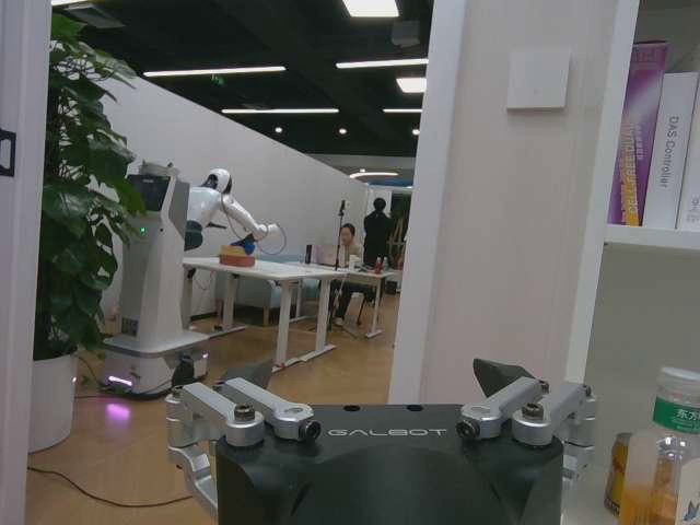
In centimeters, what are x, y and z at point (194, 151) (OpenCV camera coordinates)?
(-156.0, -115.1, 424.6)

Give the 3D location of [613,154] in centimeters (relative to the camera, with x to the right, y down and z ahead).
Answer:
(25.6, -11.0, 41.7)

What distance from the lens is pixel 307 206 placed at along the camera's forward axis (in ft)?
20.274

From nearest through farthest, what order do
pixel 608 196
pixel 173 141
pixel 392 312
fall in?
pixel 608 196 → pixel 173 141 → pixel 392 312

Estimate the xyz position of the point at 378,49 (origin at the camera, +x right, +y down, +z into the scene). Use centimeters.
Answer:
(38.3, -302.7, 594.2)

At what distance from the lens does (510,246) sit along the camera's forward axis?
68.6 centimetres

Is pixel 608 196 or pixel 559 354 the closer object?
pixel 608 196

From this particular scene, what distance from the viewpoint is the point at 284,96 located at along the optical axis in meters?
6.879

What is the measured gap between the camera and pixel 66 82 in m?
1.711

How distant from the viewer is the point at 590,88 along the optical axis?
2.087 feet

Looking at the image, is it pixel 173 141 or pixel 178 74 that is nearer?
pixel 173 141

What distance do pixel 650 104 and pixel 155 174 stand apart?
96.16 inches

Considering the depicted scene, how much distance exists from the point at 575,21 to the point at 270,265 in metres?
3.251

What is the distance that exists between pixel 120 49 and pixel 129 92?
4.144 meters

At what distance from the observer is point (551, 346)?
66.4 cm

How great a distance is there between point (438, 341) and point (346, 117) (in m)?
6.288

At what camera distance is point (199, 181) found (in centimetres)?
431.6

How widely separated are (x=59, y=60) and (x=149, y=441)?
5.478 feet

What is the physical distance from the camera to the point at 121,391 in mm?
2413

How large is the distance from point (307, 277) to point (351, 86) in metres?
4.358

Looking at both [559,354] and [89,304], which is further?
[89,304]

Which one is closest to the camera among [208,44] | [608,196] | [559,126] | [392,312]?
[608,196]

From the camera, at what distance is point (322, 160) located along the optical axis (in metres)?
6.675
